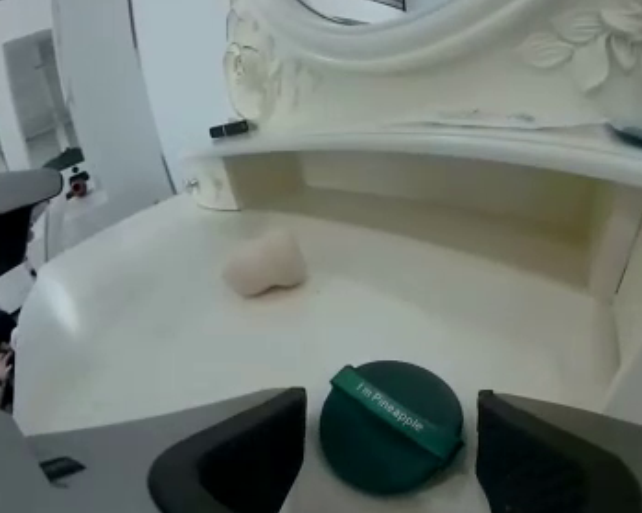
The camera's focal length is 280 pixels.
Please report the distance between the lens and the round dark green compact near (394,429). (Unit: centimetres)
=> Its depth is about 8.6cm.
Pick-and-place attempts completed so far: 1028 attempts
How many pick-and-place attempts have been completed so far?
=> So far, 1028 attempts have been completed.
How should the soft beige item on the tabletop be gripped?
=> Gently, without squashing it
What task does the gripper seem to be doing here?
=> Handling items on a vanity table
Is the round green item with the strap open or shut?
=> The round green item is shut.
